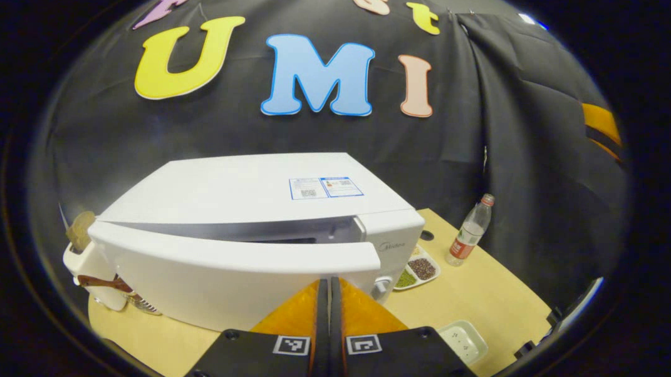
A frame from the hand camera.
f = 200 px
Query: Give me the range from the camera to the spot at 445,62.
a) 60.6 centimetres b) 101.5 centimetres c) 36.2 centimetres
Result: a
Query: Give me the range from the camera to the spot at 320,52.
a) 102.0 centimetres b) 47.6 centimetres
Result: b
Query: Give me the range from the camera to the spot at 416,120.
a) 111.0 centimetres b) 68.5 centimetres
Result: b
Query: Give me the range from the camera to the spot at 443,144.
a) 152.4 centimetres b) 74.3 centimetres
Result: b
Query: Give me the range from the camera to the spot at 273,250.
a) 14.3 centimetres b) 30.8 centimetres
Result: a
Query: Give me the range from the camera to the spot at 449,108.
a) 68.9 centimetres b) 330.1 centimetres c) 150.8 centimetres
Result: a
